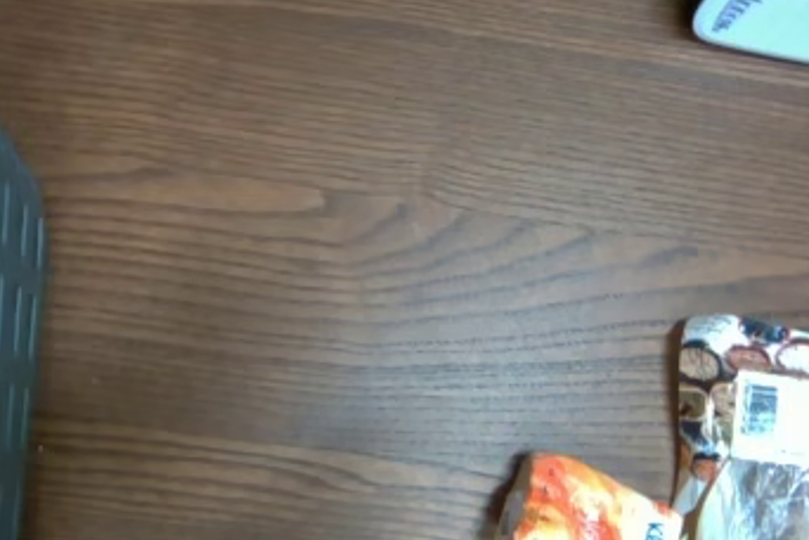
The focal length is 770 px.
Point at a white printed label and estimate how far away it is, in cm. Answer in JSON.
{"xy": [791, 418], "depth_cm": 34.2}
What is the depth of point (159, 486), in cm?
35.0
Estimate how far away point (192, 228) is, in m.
0.361
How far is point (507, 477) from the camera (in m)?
0.365
